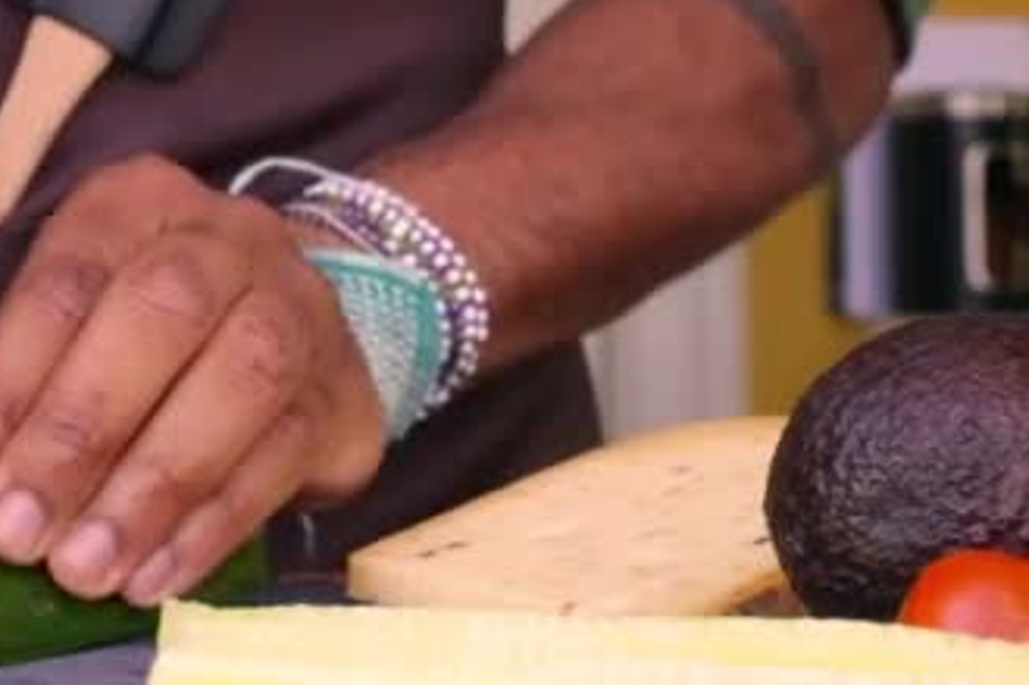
In terms of depth, which comes first from the camera: pixel (886, 276) or pixel (714, 45)?

pixel (714, 45)

Give me the depth of the beaded bracelet at (401, 248). Measure in m. Leave out the unit.

1.29

Estimate depth: pixel (498, 254). Measure in m. Leave out the unit.

1.31

How far does the camera sit from pixel (527, 448)? Measure in m. Leave out the unit.

1.42

How far is pixel (498, 254) away from the beaded bracelet at (401, 248)? Measure in m. Leave out the unit.

0.04

